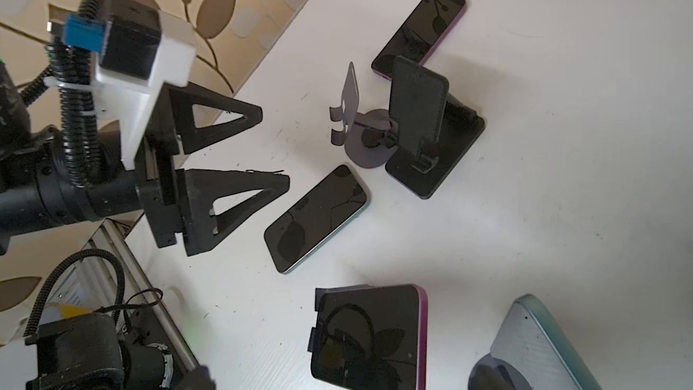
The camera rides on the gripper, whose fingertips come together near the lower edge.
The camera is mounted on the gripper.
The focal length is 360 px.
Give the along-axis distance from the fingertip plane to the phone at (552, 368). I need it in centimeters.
4.9

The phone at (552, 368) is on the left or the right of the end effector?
right

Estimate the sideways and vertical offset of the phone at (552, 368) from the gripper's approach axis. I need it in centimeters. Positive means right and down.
[9.7, 5.6]

